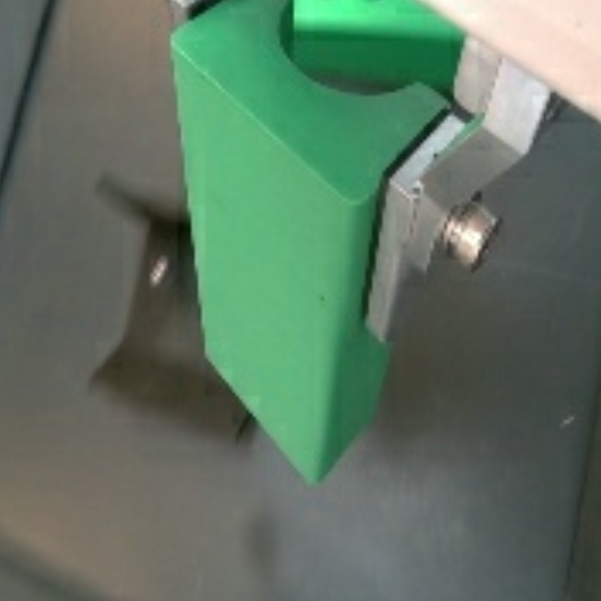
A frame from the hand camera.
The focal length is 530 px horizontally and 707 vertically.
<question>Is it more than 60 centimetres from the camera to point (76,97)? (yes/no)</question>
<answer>no</answer>
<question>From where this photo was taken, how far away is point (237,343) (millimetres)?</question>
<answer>176 millimetres</answer>
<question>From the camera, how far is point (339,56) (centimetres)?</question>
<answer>38 centimetres</answer>
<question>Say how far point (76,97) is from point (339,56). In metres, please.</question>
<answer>0.24 metres</answer>
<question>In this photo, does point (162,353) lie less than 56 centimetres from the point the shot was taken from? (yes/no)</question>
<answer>yes</answer>
